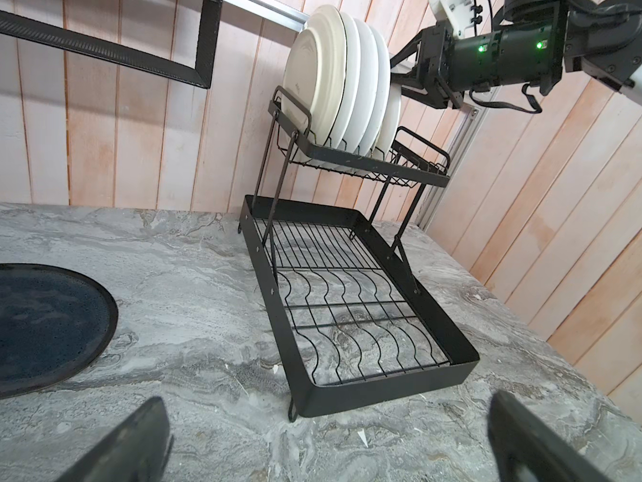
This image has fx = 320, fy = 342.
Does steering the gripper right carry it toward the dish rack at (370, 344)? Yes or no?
Yes.
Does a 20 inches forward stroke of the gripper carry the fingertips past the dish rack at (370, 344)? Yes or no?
Yes.
